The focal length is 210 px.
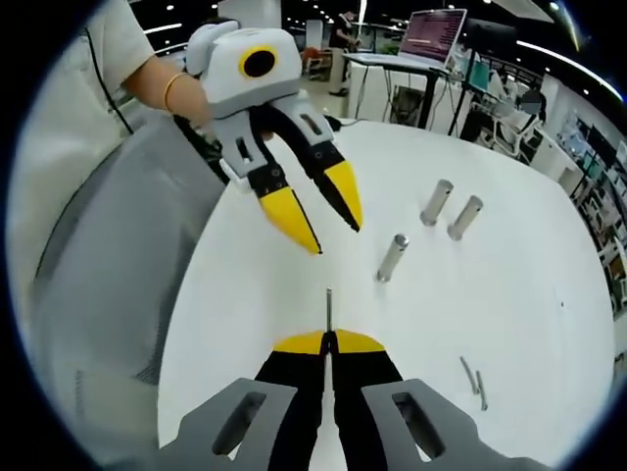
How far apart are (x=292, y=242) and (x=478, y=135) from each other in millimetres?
2437

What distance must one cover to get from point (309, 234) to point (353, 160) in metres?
0.25

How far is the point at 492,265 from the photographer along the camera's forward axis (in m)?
0.21

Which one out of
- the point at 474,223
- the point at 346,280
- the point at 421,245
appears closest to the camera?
the point at 346,280

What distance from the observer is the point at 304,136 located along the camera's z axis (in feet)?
0.46

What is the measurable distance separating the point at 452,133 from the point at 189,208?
7.270 ft

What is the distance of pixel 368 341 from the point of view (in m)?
0.09

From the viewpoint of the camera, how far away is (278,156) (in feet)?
1.11

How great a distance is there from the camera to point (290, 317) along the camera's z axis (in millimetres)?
182

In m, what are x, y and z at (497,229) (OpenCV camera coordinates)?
(0.280, -0.016, 0.250)

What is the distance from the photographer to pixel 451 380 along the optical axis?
138 millimetres

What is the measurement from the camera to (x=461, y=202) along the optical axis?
28.1 cm

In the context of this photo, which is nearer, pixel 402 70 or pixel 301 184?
pixel 301 184

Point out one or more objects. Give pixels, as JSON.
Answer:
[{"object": "cotter pin", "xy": [328, 308]}]

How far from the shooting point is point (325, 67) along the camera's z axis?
327.2 centimetres

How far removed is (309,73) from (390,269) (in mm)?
5022

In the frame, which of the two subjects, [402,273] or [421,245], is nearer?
[402,273]

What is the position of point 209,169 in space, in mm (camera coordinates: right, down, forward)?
(-178, -107, 271)
